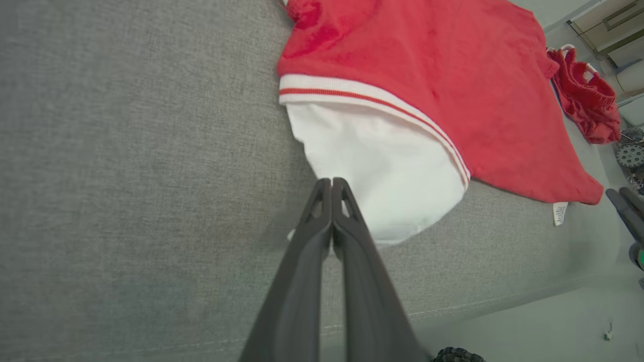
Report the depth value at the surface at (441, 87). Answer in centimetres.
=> 19.9 cm.
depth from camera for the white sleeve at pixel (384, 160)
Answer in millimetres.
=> 139 mm.
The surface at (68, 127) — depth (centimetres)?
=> 9.6 cm.
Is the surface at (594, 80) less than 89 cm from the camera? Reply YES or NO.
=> YES.
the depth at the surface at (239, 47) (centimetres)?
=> 13.0 cm.
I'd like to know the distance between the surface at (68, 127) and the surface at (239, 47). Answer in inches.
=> 3.3 in.
